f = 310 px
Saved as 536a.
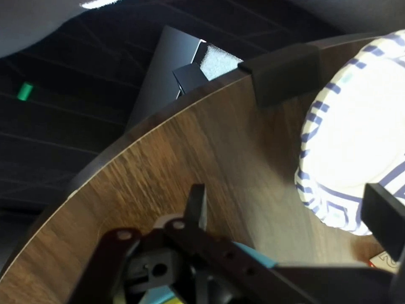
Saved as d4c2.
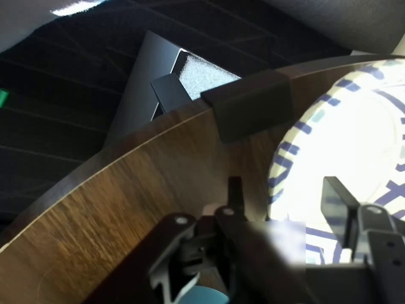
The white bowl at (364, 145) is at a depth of 220 millimeters.
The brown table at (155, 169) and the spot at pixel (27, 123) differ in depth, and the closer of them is the brown table at (155, 169).
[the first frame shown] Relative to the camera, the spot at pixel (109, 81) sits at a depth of 1147 millimeters.
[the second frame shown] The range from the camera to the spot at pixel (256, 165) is 206 millimeters.
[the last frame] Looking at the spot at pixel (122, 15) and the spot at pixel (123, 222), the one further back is the spot at pixel (122, 15).
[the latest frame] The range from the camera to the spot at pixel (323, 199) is 161 millimeters.
